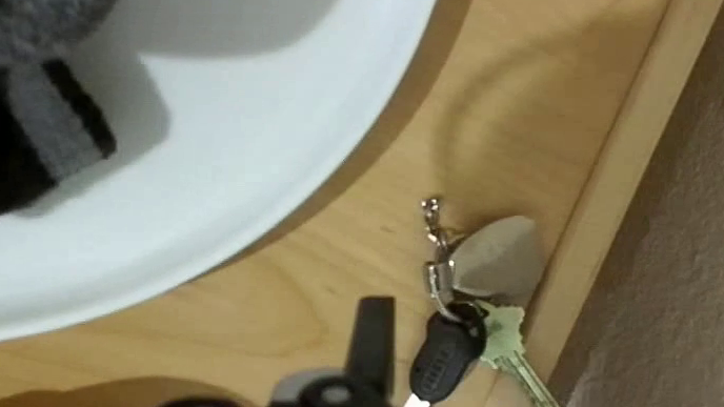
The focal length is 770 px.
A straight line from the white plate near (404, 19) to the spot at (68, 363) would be 5.1 inches long.
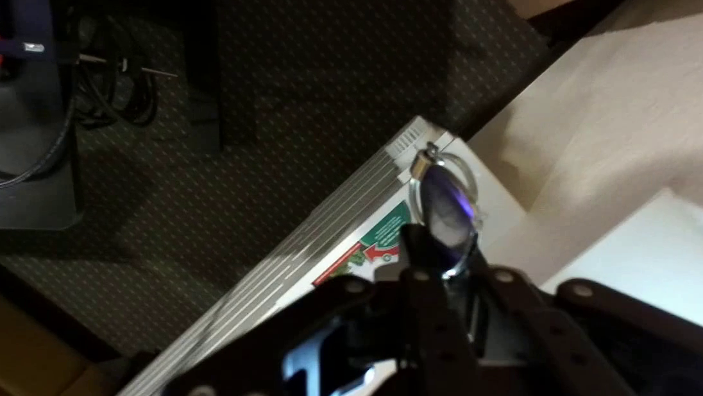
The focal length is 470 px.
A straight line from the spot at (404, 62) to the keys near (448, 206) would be 40.8 inches long.
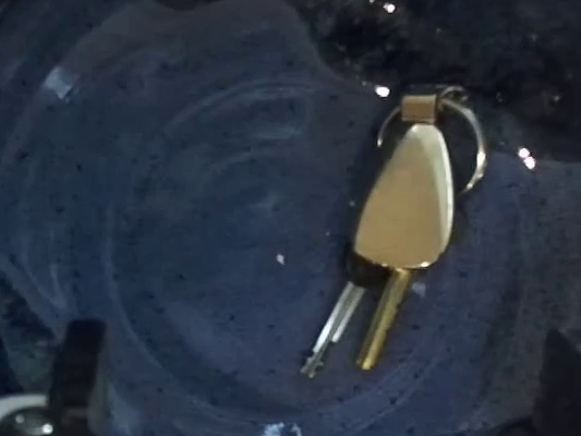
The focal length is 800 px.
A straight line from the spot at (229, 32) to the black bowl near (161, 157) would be 1.4 inches long.
